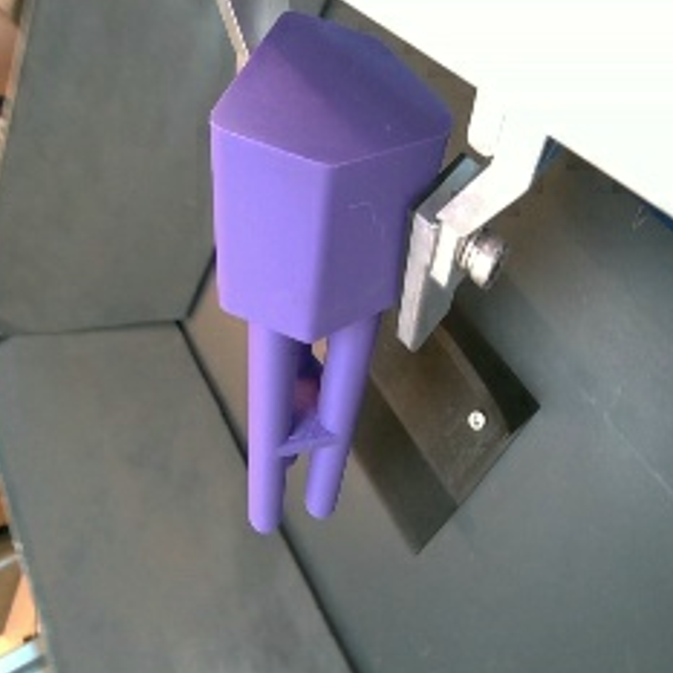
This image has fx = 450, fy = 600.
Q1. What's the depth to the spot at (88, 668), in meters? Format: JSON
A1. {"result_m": 0.376}

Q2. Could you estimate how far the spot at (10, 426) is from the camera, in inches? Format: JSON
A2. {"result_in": 18.0}

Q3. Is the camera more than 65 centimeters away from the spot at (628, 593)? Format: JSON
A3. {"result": false}

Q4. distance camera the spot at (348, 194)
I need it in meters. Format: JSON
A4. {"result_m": 0.099}

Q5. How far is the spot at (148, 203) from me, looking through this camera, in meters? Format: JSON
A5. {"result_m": 0.438}

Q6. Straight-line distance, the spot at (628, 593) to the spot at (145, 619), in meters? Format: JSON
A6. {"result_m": 0.367}

